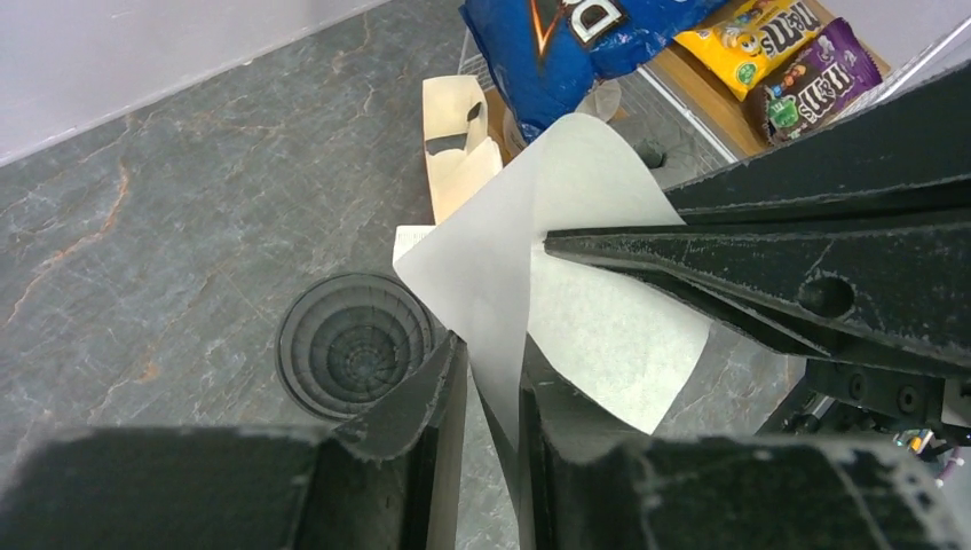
### Quick one: is the paper located at column 618, row 337 closer to the lens than the blue chip bag located at column 558, row 45, or farther?
Closer

### Say left or right: where is the gripper relative to the blue chip bag located at column 558, row 45 in the picture?
Left

### For the paper located at column 618, row 337 to come in line with the fixed gripper, does it have to move right?
No

### With respect to the paper located at column 618, row 337, does the blue chip bag located at column 558, row 45 appear down or up in the frame?
Up

